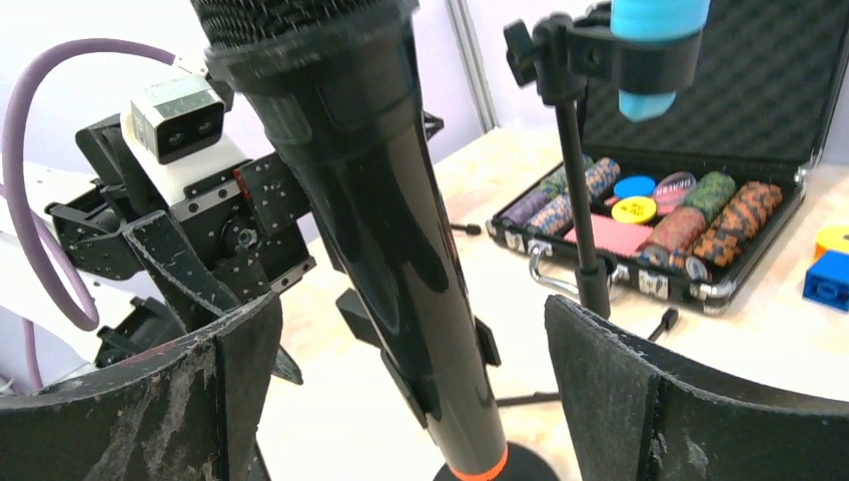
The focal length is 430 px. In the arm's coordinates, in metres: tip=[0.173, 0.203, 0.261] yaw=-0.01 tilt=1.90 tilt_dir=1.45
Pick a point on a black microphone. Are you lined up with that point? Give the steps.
Black microphone: pixel (390, 230)
Going straight down, the gripper lands at: (451, 391)
Error right in the image ≈ 0.006 m (measured parallel to the ground, though from here the point appears left of the landing spot)
Error up in the image ≈ -0.015 m (measured parallel to the ground, though from here the point appears above the landing spot)
Image right, in the arm's axes = (cos(yaw), sin(yaw)) = (cos(-0.01), sin(-0.01)) = (1.000, -0.010)
Image up, in the arm's axes = (-sin(yaw), cos(yaw)) = (0.010, 1.000)
Move = error right · image right + error up · image up = 0.006 · (1.000, -0.010) + (-0.015) · (0.010, 1.000) = (0.006, -0.015) m
New position = tip + move = (0.173, 0.203) + (0.006, -0.015) = (0.179, 0.188) m
Distance to move = √(0.006² + (-0.015)²) = 0.016 m
Lined up (within 0.02 m)? 0.016 < 0.02, so yes
